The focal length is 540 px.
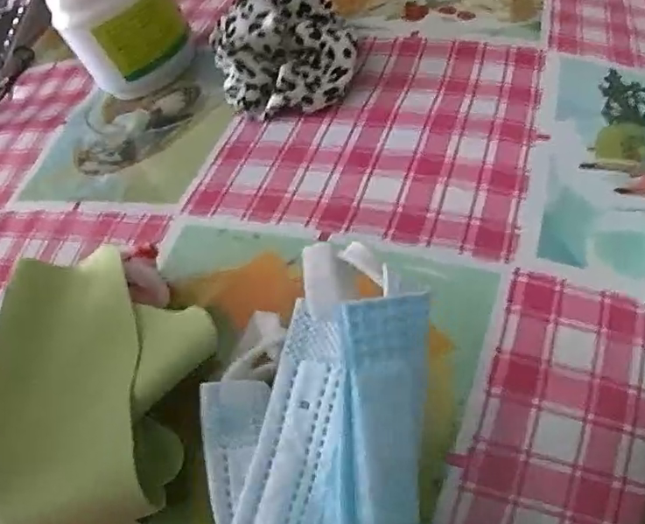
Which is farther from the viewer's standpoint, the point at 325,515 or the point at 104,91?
the point at 104,91

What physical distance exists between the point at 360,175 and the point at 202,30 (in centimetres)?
17.1

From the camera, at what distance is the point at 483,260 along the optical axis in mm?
160

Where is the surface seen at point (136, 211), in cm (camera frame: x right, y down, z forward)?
(-7.5, -2.3, 21.2)

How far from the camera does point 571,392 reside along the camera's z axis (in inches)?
5.10

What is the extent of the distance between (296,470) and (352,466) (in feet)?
0.035

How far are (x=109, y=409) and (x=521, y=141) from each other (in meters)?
0.162

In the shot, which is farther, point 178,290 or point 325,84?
point 325,84

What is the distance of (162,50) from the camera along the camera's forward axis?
9.90 inches

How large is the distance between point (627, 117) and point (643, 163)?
27mm

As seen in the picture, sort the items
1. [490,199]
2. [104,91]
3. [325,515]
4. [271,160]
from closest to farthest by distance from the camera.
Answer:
1. [325,515]
2. [490,199]
3. [271,160]
4. [104,91]

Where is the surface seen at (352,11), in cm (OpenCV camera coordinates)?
(1.6, -13.6, 26.5)

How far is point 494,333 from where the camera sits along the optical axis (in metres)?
0.145

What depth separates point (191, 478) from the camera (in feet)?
0.466

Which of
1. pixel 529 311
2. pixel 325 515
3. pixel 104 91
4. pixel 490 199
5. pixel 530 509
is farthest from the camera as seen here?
pixel 104 91

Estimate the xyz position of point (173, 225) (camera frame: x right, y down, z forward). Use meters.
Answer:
(-0.056, -0.015, 0.200)

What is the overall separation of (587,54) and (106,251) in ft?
0.695

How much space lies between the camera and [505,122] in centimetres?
19.3

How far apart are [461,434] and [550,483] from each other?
0.027 metres

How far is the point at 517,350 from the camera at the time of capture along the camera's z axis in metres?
0.140

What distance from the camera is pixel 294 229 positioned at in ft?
0.600

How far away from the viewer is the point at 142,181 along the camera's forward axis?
223mm

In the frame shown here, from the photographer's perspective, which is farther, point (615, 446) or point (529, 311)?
point (529, 311)
